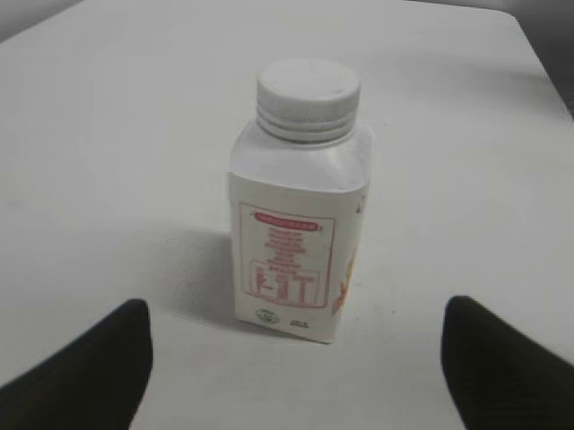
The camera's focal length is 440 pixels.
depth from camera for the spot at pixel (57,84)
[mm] About 406 millimetres.
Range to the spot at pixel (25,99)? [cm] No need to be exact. Its depth is about 38 centimetres.
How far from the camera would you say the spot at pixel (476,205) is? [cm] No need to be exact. I'd estimate 31 centimetres.
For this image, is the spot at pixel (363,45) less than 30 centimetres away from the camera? No.
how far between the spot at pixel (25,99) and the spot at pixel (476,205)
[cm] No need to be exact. Just about 37 centimetres.
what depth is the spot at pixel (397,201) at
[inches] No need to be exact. It's roughly 12 inches from the lens.
